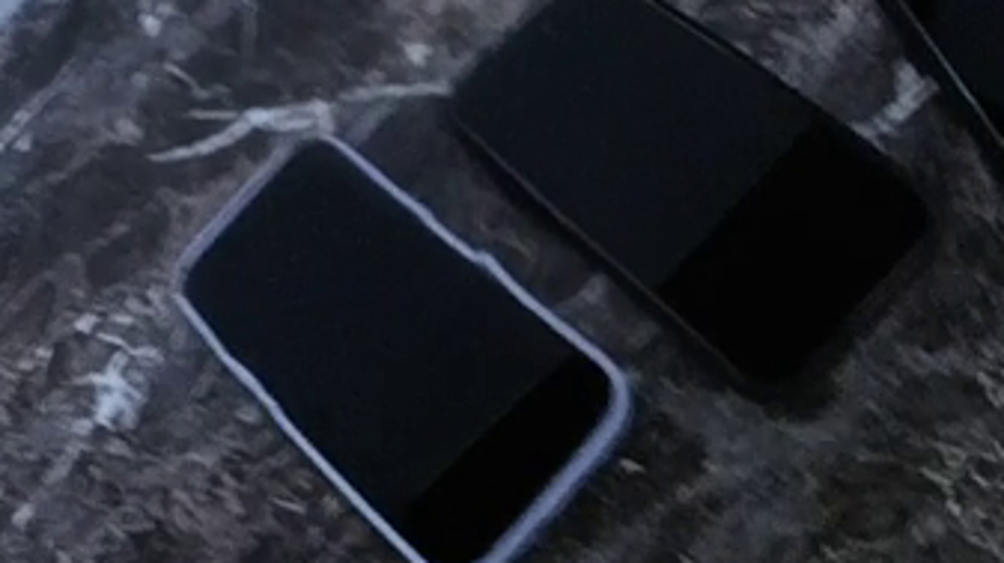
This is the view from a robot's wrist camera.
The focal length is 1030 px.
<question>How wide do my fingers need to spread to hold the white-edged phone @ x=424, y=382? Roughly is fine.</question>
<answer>8 cm</answer>
